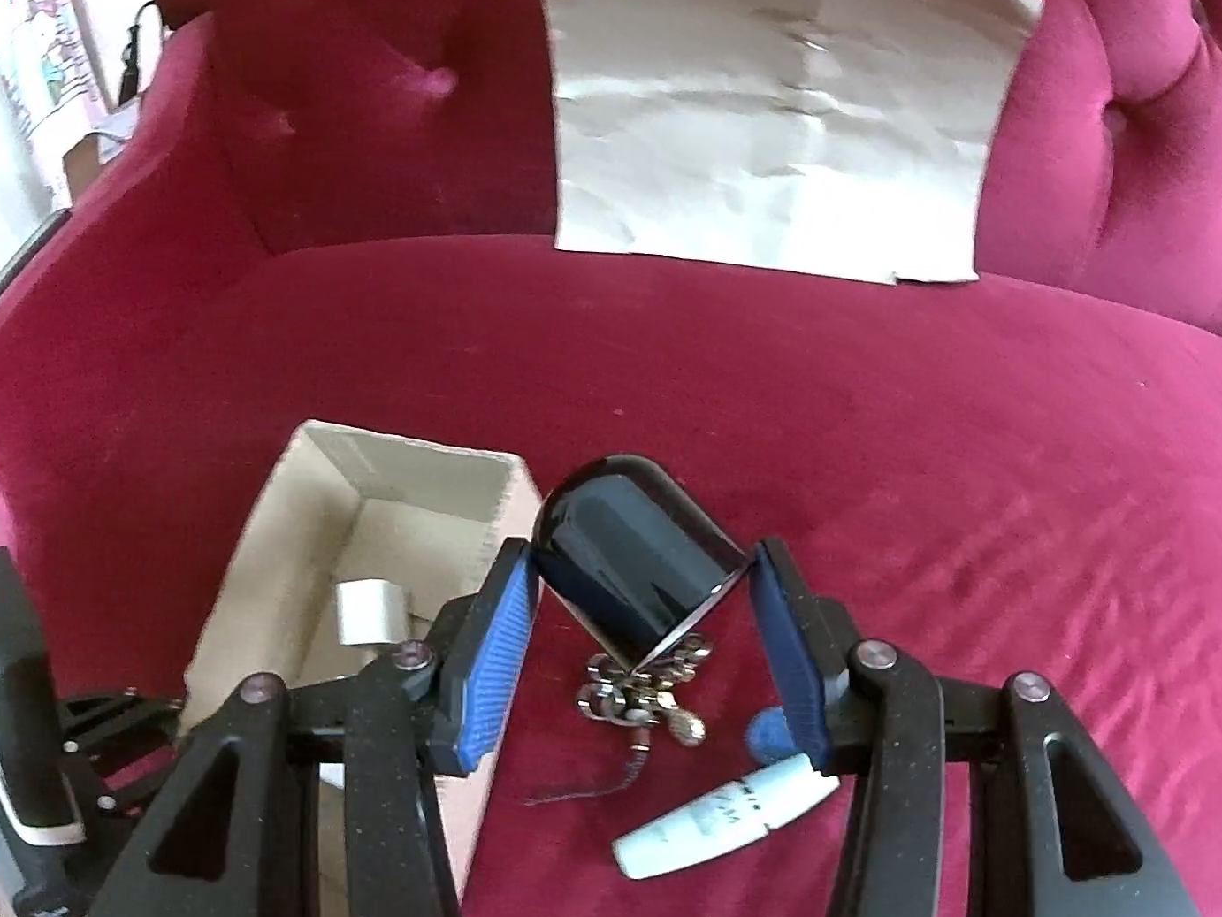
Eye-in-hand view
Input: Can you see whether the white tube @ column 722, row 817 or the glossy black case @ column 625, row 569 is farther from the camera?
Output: white tube
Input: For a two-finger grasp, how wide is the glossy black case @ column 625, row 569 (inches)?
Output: 1.5
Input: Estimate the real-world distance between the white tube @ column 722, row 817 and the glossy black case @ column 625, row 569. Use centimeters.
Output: 13.4
